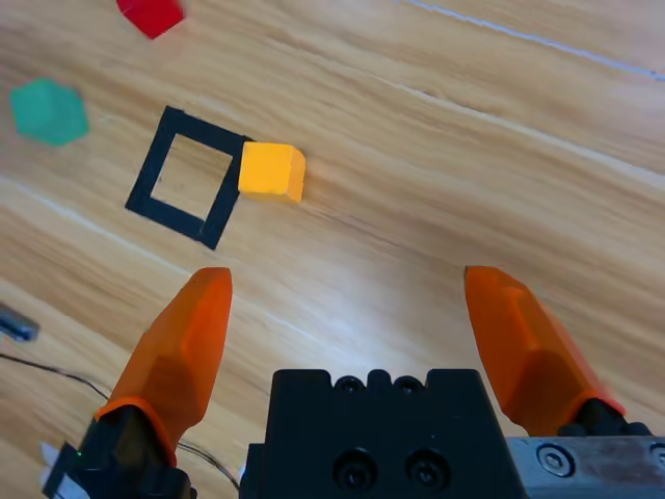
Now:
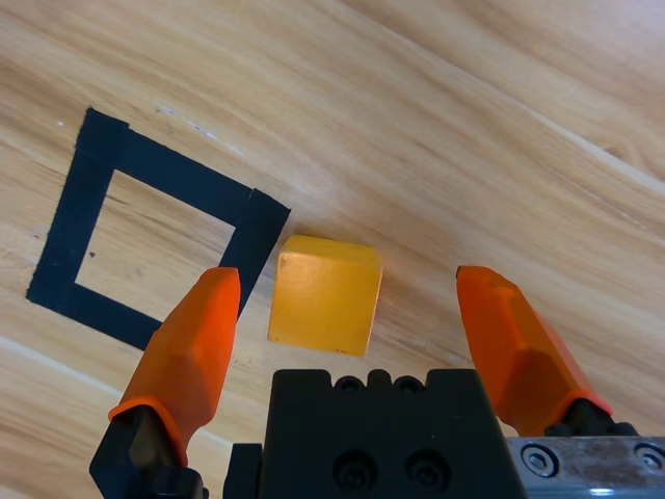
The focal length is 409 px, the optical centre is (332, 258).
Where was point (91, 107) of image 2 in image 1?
[167, 105]
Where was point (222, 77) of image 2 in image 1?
[228, 83]
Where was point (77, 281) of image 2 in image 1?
[151, 195]
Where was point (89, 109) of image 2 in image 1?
[167, 106]
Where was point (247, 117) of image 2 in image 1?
[239, 100]
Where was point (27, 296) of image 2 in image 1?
[125, 207]
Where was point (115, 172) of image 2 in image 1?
[176, 134]
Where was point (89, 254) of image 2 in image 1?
[159, 179]
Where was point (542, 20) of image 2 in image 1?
[378, 36]
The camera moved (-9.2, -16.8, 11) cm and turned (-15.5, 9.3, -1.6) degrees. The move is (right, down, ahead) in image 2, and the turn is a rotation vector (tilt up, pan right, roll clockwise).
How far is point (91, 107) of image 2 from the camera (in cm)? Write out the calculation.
Same point in image 1: (167, 105)
Lens distortion: small
With the camera's turn undone = (167, 105) rotated by (15.5, -9.3, 1.6) degrees = (53, -70)
Disparity in y = -70 − 107 = -177 px
Pixels from centre = -70 − 258 = -328 px
Depth = (focal length × move down − pixels from centre × move ahead) / disparity = (409 × (-16.8) − (-328) × 11) / (-177) = (-6871.2 − (-3608)) / (-177) = -3263.2 / (-177) = 18.4 cm
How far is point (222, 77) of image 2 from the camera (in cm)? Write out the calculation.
Same point in image 1: (228, 83)
Lens distortion: small
With the camera's turn undone = (228, 83) rotated by (15.5, -9.3, 1.6) degrees = (134, -92)
Disparity in y = -92 − 77 = -169 px
Pixels from centre = -92 − 258 = -350 px
Depth = (focal length × move down − pixels from centre × move ahead) / disparity = (409 × (-16.8) − (-350) × 11) / (-169) = (-6871.2 − (-3850)) / (-169) = -3021.2 / (-169) = 17.9 cm
